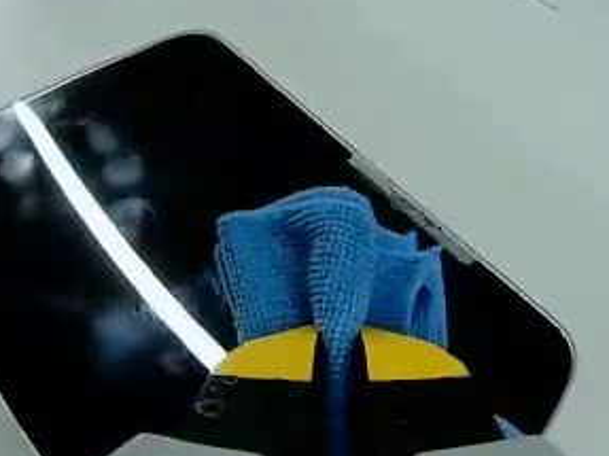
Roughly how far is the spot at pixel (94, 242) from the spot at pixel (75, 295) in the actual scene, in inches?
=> About 0.8 inches apart.
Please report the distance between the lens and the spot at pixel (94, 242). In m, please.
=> Estimated at 0.135 meters.
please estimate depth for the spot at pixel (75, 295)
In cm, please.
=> Looks like 12.4 centimeters.
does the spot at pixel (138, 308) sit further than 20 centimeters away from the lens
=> No
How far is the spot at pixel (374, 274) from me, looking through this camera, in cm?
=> I'd say 12.0 centimeters.
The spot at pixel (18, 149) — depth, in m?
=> The depth is 0.144 meters.
